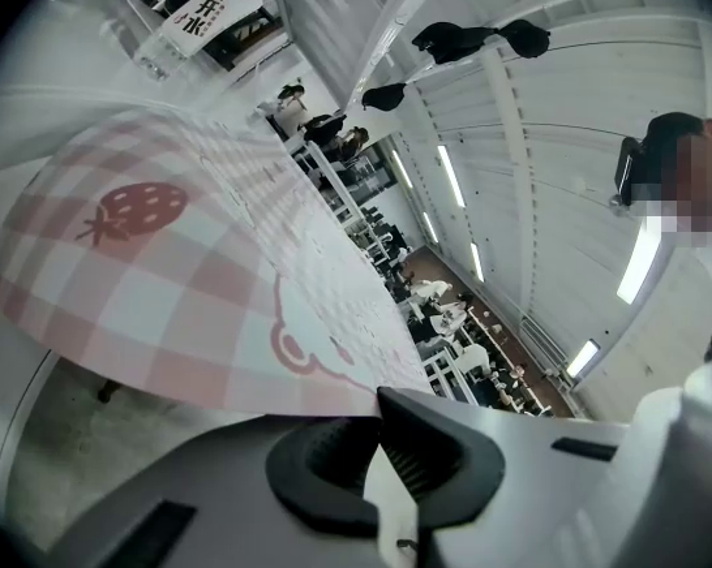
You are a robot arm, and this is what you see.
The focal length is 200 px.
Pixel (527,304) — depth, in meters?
roughly 2.667 meters
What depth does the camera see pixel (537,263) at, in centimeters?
roughly 206.8 centimeters
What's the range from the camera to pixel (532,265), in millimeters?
roughly 2167 millimeters
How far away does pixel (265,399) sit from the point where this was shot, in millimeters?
roughly 73 millimeters
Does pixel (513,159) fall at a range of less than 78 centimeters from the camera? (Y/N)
N
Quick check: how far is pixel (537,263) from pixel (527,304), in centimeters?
roughly 97.7 centimeters
